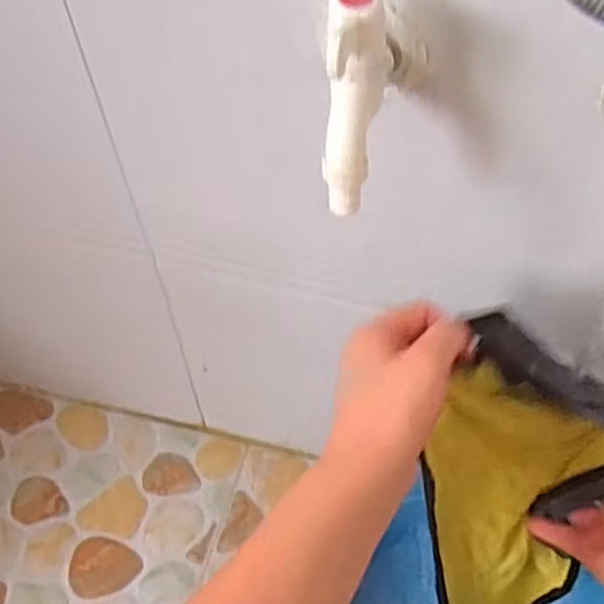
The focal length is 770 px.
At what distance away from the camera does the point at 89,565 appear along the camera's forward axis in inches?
31.10

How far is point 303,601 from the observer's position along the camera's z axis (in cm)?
33.8

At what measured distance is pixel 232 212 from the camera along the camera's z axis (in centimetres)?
60.2

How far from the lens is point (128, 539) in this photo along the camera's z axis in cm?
80.7

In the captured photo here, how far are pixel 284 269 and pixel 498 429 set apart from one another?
232mm

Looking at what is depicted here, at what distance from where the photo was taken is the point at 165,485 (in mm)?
834

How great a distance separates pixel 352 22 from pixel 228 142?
23.2 cm

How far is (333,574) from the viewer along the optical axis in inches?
14.01

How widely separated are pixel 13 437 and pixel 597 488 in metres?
0.637

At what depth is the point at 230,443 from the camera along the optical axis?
85.8 centimetres

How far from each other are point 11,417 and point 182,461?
20.4 centimetres

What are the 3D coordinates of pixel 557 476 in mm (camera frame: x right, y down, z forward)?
(177, 121, 517)

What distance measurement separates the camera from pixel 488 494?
0.512 metres

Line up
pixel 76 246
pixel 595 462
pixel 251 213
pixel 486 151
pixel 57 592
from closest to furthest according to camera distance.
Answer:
pixel 486 151, pixel 595 462, pixel 251 213, pixel 57 592, pixel 76 246

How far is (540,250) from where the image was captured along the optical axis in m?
0.500

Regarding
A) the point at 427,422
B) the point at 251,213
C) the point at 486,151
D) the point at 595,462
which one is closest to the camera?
the point at 427,422

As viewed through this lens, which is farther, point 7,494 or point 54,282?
point 54,282

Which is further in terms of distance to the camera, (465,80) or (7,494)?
(7,494)

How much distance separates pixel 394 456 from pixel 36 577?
555mm

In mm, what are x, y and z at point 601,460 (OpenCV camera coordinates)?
(204, 108, 506)

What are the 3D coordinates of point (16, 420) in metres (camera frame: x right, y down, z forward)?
(-0.316, 0.133, 0.891)

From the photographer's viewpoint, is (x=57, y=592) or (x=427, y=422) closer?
(x=427, y=422)

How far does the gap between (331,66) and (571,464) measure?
1.106 ft
